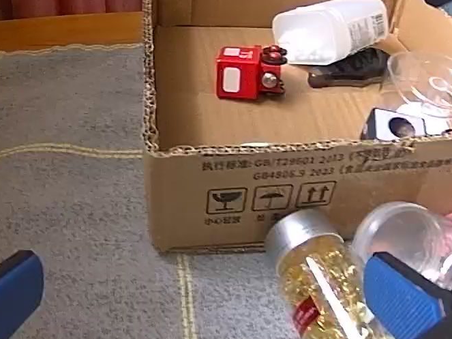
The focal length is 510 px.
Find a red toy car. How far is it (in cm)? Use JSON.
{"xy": [249, 74], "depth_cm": 35.0}
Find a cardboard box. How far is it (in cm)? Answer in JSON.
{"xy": [226, 166], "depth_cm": 24.1}
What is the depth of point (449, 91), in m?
0.330
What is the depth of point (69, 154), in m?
0.336
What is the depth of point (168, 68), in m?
0.399
